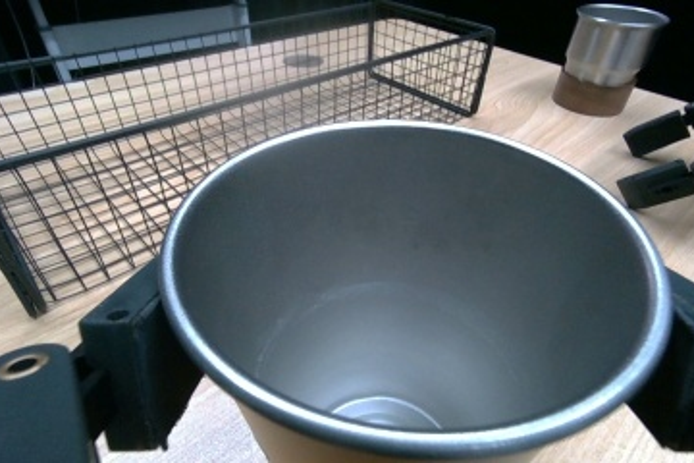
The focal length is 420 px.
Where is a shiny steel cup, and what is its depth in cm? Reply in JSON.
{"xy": [413, 282], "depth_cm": 12.1}
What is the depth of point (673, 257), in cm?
25.7
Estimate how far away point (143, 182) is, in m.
0.296
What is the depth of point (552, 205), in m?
0.083
